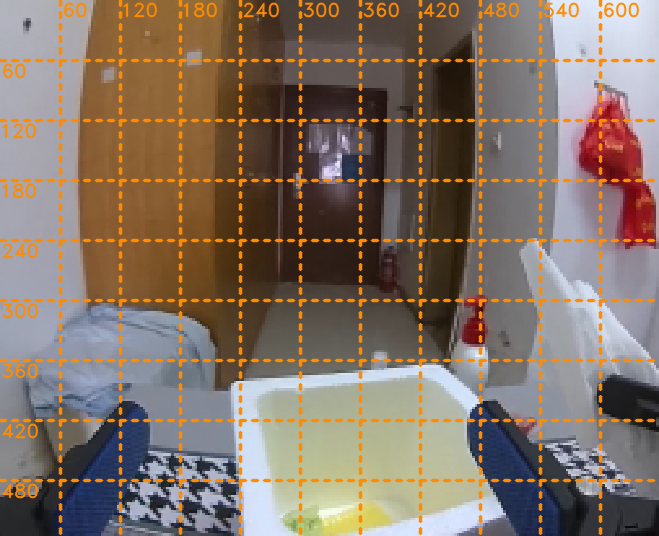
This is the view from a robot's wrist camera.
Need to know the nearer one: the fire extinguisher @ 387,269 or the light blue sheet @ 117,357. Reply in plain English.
Closer: the light blue sheet
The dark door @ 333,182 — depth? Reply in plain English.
382 cm from the camera.
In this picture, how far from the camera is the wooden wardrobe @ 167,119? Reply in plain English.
It's roughly 126 cm from the lens.
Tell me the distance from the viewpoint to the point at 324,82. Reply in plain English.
Maybe 360 cm.
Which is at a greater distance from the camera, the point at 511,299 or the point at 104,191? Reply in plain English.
The point at 511,299, it's more distant.
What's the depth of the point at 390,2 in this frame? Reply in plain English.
247 cm, roughly.
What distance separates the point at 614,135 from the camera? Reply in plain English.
111 cm, roughly.
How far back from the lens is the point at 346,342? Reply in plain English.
It's 260 cm away.
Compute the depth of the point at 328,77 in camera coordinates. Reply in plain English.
I'd say 359 cm.
